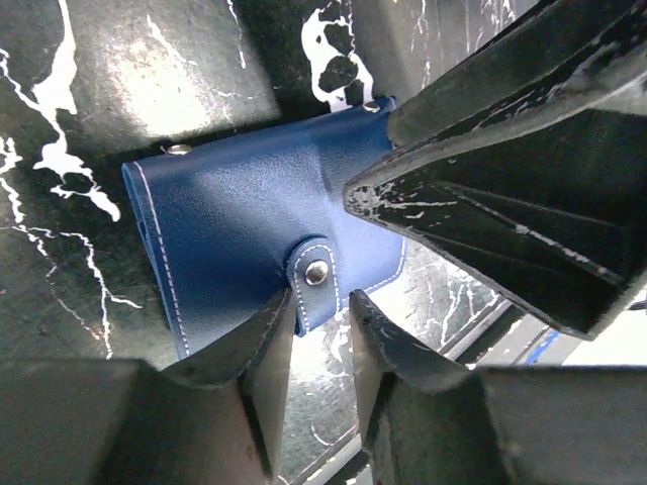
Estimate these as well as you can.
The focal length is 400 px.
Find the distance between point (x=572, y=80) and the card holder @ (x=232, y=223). 9.2 centimeters
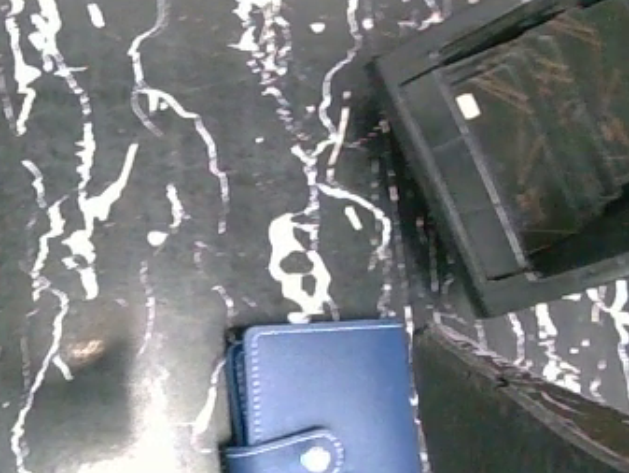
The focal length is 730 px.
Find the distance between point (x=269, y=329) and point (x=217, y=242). 4.3 centimeters
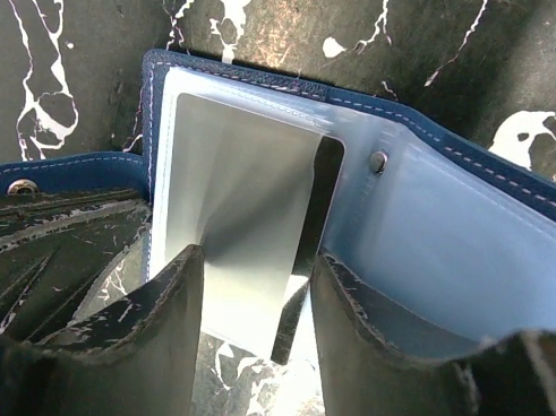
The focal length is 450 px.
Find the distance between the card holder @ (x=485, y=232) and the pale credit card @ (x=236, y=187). 7.1 centimeters
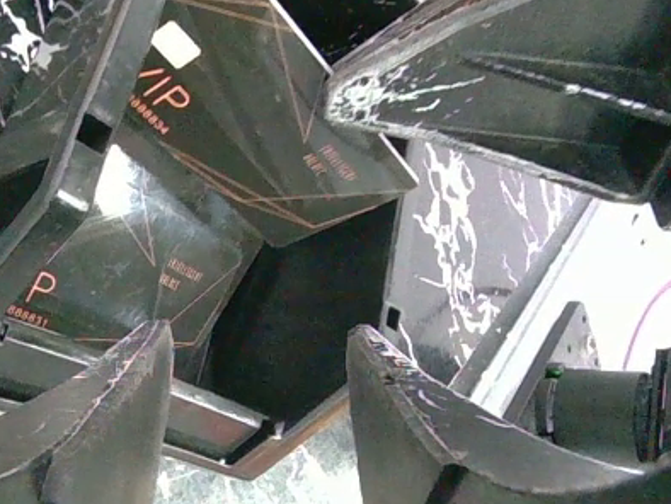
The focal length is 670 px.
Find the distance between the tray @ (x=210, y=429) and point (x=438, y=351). 21.3 centimeters
